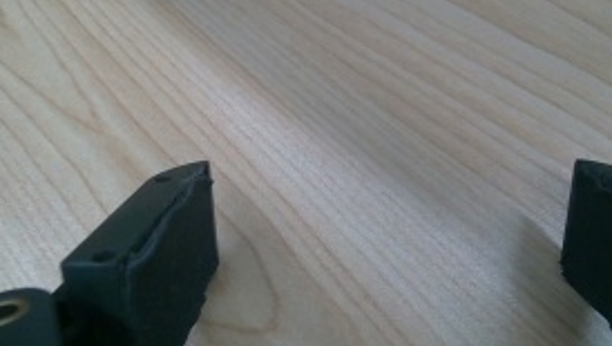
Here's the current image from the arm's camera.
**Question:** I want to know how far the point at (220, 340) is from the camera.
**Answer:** 4.1 inches.

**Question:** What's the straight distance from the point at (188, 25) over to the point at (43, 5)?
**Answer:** 1.8 inches.

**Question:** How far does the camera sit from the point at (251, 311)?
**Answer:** 4.1 inches.

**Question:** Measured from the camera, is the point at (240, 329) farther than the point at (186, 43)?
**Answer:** Nope.

